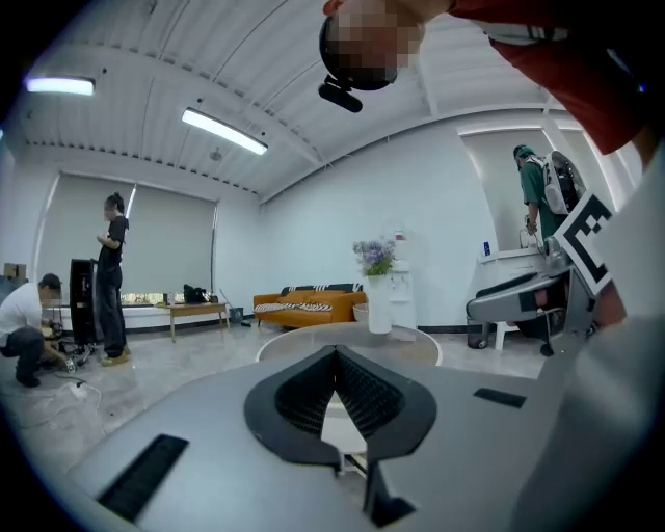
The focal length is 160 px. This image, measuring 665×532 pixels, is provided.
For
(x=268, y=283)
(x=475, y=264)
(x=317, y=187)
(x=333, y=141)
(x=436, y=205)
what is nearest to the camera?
(x=475, y=264)

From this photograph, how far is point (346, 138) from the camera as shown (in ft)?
6.656

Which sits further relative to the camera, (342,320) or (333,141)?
(333,141)

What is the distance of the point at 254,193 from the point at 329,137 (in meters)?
2.203

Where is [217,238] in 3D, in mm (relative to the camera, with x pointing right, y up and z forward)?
(-2247, 581, 2635)

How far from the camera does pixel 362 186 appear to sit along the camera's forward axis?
2.100 m

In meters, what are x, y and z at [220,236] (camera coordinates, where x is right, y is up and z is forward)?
(-2.215, 0.629, 2.688)

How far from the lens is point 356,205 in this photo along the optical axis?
214.0 centimetres

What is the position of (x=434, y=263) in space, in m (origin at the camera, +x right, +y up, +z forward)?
(1.140, 0.055, 1.591)

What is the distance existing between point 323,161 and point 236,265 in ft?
8.376

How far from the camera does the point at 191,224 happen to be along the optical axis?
2320 mm

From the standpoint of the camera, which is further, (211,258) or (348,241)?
(211,258)

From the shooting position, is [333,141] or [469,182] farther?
[333,141]

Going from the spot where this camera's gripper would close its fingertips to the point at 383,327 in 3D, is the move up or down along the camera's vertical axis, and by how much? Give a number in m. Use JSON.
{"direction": "down", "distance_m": 0.185}

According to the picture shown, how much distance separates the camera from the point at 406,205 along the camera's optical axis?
5.807ft

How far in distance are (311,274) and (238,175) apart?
2428 millimetres

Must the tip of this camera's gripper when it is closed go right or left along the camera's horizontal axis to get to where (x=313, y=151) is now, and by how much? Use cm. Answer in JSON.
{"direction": "left", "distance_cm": 32.7}

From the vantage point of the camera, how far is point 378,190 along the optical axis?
77.46 inches

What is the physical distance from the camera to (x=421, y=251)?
1.676m

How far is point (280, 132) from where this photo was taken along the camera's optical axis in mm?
1643

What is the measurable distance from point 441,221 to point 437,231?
0.118 metres

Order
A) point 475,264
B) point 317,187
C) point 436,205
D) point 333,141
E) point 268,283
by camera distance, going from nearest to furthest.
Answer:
1. point 475,264
2. point 436,205
3. point 333,141
4. point 317,187
5. point 268,283

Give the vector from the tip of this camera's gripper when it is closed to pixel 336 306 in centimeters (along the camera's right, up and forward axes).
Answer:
(1.9, -31.3, 138.8)

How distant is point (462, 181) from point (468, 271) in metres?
1.058

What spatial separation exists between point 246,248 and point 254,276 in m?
0.623

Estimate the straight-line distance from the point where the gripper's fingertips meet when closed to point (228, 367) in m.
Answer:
1.507

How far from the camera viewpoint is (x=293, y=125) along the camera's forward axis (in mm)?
1702
